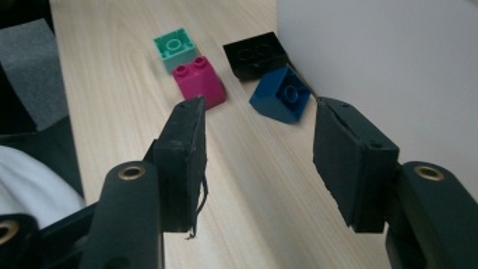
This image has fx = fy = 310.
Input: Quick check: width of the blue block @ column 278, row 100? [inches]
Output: 1.6
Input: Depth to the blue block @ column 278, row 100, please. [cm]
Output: 22.1
